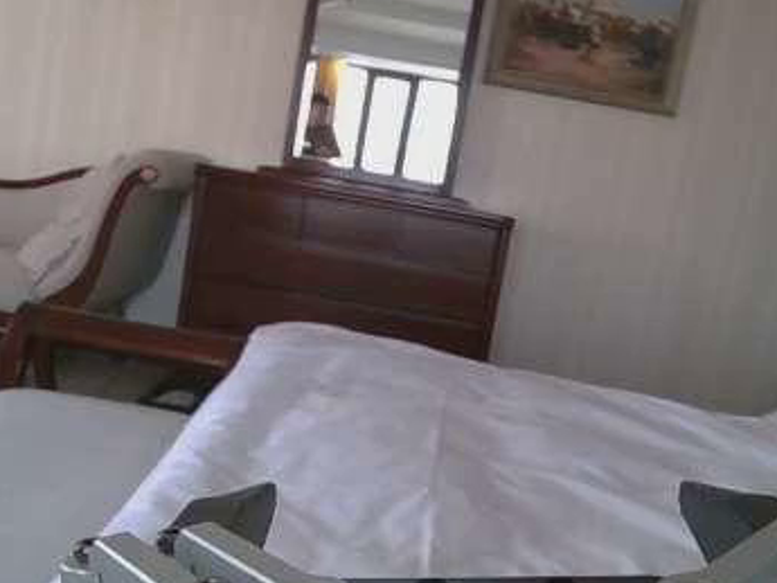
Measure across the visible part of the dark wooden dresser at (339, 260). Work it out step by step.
Physical size ≈ 114.4 cm
Edge pixels: (190, 242), (501, 281)
Size in pixels = √((501 − 190)² + (281 − 242)²) = 313 px
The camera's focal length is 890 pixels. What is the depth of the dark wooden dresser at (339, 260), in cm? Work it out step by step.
Distance = focal length × physical size ÷ size in pixels = 890 × 114.4 ÷ 313 = 325.3 cm
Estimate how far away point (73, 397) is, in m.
1.662
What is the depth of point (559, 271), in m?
3.727
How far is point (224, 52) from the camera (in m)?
3.599
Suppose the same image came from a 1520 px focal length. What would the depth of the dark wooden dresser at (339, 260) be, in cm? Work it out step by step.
Distance = focal length × physical size ÷ size in pixels = 1520 × 114.4 ÷ 313 = 555.6 cm
